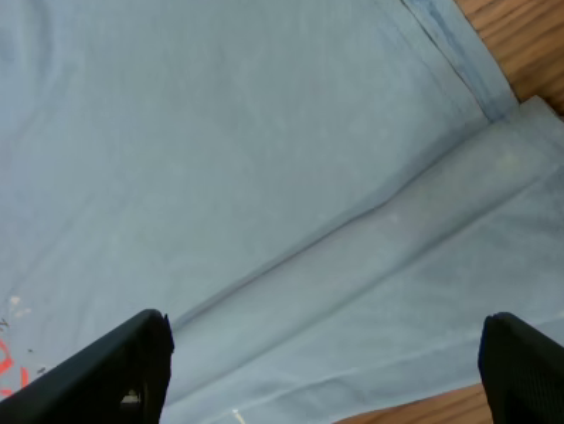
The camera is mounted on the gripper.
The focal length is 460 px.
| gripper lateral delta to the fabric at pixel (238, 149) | 49 mm left |
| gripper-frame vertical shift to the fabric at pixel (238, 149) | 27 mm down |
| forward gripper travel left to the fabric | 167 mm |
